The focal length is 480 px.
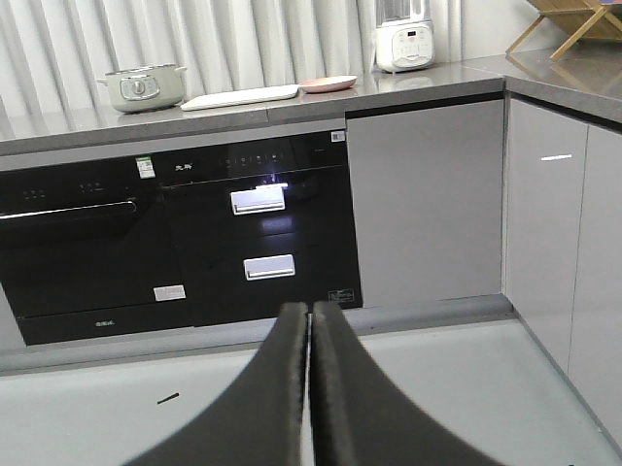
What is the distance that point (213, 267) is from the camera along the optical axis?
1603 millimetres

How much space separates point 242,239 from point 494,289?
86.3 centimetres

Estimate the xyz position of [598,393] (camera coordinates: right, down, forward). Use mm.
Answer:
(665, 407, 1122)

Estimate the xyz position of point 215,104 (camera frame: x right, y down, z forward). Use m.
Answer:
(-0.328, -0.392, 1.646)

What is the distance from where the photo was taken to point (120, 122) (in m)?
1.492

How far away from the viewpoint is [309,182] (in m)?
1.489

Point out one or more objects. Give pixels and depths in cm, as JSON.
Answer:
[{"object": "tray", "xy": [239, 96], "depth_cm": 173.5}]

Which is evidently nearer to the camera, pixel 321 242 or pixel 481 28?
pixel 321 242

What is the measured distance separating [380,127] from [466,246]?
19.60 inches

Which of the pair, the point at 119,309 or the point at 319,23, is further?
the point at 319,23

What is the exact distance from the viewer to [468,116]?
1.429 metres

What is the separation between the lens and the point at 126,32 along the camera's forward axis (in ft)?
6.310

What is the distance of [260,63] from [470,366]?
1377 mm

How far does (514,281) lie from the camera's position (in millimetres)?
1537

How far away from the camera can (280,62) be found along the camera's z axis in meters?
1.956

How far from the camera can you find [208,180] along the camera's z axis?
58.45 inches

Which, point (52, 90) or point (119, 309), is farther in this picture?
point (52, 90)

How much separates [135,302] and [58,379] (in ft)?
1.382
